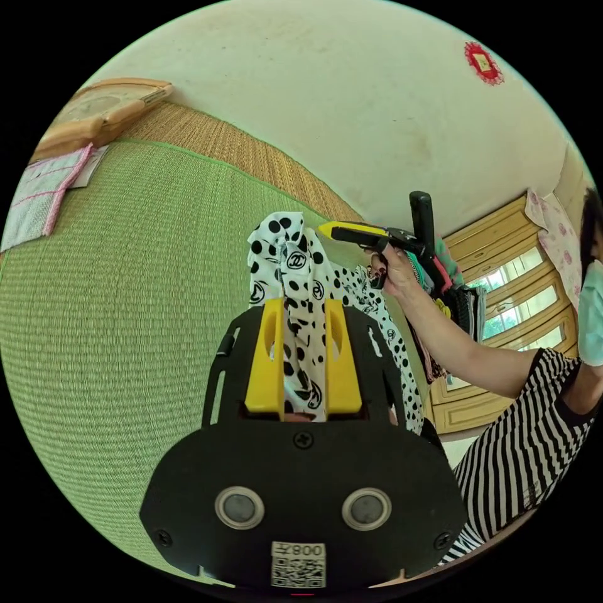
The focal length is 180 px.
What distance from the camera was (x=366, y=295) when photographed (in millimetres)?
469

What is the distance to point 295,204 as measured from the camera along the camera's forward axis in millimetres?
399

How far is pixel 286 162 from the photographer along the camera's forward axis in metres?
0.471

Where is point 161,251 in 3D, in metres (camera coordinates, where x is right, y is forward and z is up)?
(-0.163, 0.157, 0.064)

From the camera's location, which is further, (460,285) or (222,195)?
(460,285)

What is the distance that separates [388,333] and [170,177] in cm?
63.4

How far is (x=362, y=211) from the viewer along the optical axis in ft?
2.858

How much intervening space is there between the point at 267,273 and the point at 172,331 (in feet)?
0.464

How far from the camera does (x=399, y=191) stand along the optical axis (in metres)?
0.745

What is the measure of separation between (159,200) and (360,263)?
555 mm

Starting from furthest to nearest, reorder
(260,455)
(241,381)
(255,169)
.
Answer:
(255,169), (241,381), (260,455)

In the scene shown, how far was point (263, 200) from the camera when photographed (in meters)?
0.319

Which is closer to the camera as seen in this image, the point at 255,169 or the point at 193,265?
the point at 193,265

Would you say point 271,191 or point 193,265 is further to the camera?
point 271,191

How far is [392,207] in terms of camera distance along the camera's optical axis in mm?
863

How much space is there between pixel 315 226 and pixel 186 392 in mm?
435

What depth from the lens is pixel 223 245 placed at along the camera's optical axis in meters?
0.221

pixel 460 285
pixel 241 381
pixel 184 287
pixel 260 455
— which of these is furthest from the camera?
pixel 460 285

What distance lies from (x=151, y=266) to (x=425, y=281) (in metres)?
1.360

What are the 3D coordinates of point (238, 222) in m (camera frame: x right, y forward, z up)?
(-0.105, 0.253, 0.136)

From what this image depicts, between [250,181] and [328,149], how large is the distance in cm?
42.1

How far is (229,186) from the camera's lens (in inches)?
10.26

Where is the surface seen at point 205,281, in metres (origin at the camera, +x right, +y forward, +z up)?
(-0.117, 0.189, 0.032)
